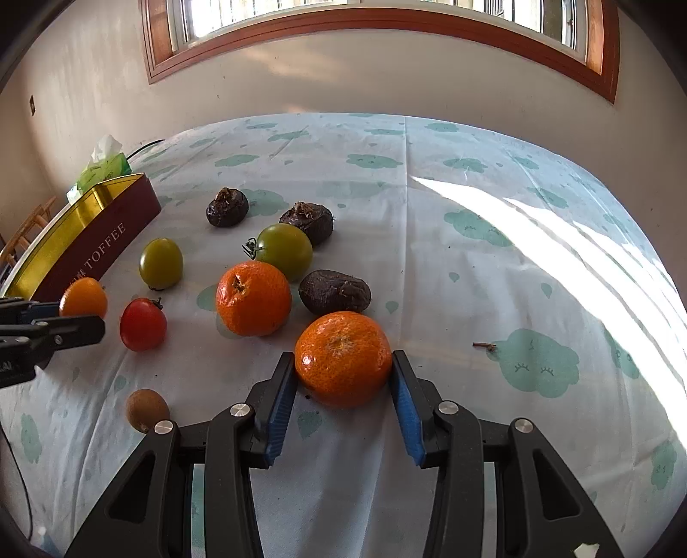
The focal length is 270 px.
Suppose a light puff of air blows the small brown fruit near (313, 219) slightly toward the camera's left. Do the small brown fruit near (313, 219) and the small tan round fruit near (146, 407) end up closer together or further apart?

closer together

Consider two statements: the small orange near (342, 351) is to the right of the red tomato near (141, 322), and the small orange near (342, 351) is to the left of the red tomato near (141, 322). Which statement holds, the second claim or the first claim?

the first claim

